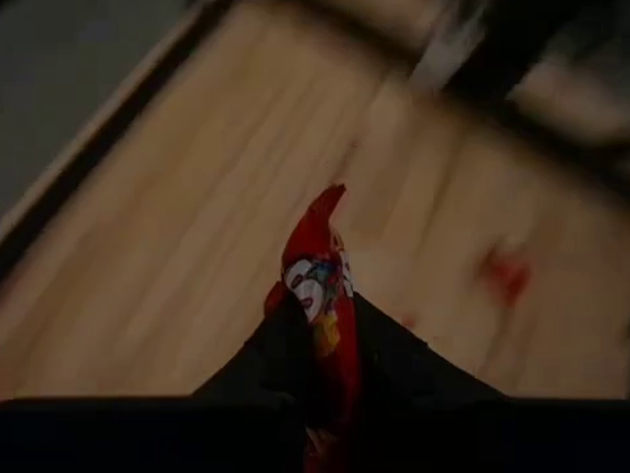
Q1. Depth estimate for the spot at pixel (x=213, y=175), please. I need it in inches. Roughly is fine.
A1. Approximately 21 inches.

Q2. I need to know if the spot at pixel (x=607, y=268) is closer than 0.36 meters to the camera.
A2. Nope.

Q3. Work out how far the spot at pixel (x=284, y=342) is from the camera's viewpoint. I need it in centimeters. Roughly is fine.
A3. Depth: 8 centimeters.

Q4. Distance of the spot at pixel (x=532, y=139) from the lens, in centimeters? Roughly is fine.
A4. Somewhere near 70 centimeters.

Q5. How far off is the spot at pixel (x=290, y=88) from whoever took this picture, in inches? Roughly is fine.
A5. Its depth is about 24 inches.

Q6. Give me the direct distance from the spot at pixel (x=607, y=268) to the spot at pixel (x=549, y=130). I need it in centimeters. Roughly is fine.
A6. Straight line: 24 centimeters.

